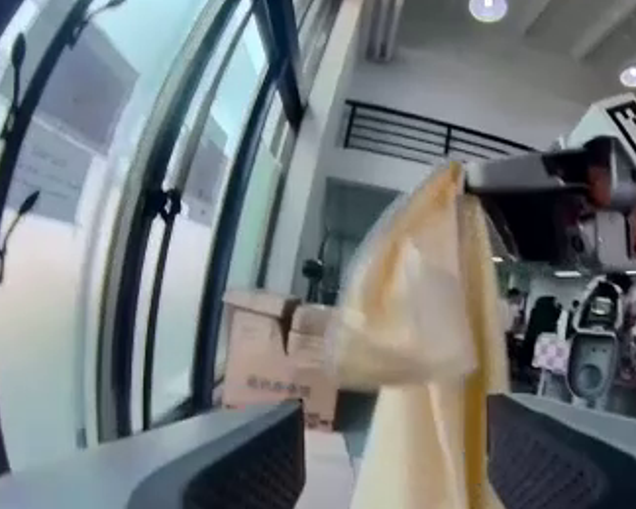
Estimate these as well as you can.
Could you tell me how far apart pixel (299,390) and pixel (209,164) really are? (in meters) 1.37
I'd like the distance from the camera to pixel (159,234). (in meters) 1.18
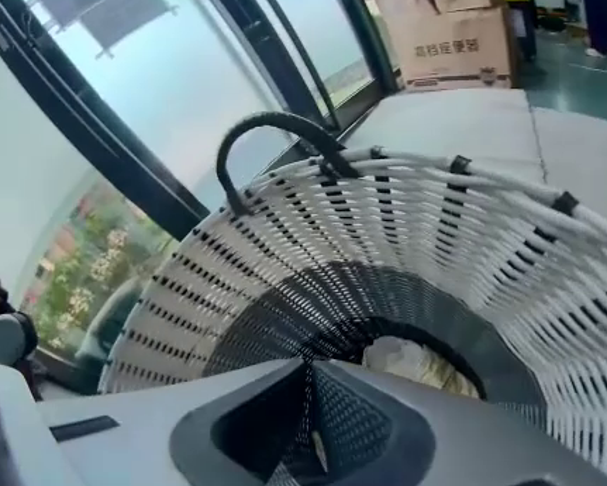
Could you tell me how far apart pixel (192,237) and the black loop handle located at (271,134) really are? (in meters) 0.93
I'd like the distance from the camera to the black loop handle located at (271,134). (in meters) 0.99
